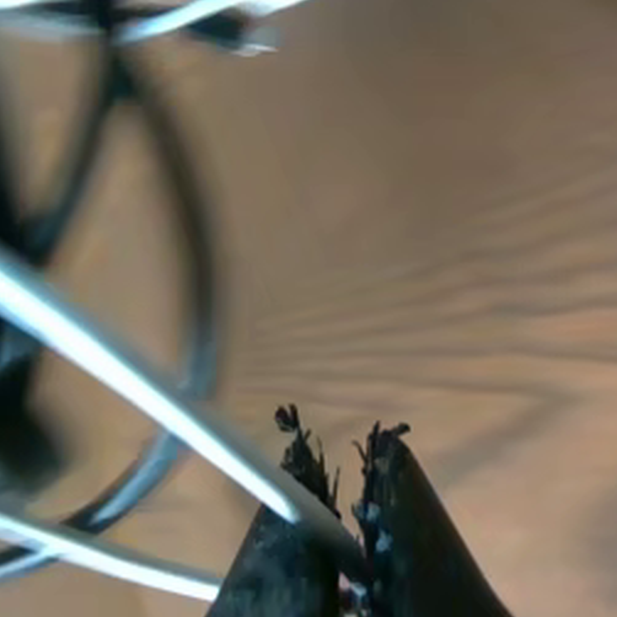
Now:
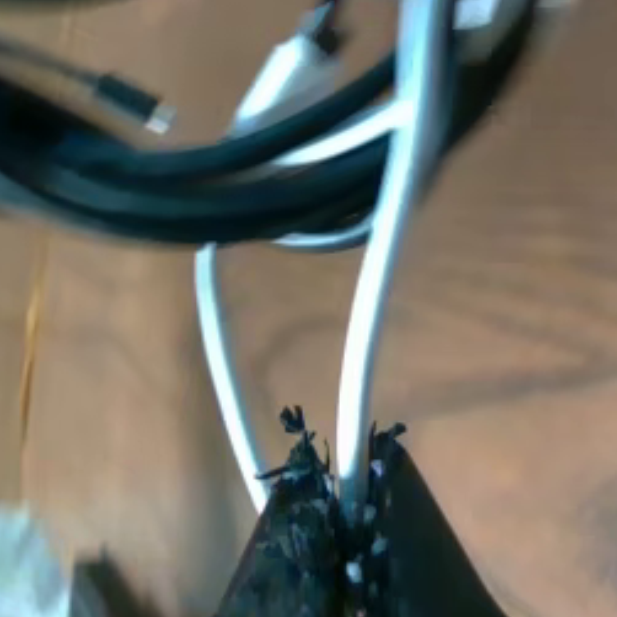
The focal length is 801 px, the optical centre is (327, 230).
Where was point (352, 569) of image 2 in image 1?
on the gripper
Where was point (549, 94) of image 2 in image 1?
[422, 165]
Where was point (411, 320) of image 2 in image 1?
[394, 408]
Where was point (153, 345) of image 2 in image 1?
[212, 500]
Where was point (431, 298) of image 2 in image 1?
[401, 382]
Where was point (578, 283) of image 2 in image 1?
[503, 330]
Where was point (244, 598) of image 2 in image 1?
on the gripper
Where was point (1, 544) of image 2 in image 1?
out of view
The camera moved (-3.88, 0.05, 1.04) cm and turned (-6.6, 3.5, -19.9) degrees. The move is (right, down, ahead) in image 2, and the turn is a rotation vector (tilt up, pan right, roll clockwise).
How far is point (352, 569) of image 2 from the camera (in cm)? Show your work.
Same point in image 1: it moves with the camera, so can't triangulate
Depth by eye ≈ 7.1 cm
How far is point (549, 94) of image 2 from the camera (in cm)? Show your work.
Same point in image 1: (422, 165)
Lens distortion: small
With the camera's turn undone = (422, 165) rotated by (6.6, -3.5, 19.9) degrees = (407, 102)
Parallax in x = 407 - 549 = -142 px
Pixels from centre = 407 - 327 = 80 px
Depth = (focal length · move right - pixels from centre · move ahead) / parallax = (801 · (-3.88) - 80 · 1.04) / (-142) = (-3107.88 - 83.2) / (-142) = -3191.08 / (-142) = 22.5 cm
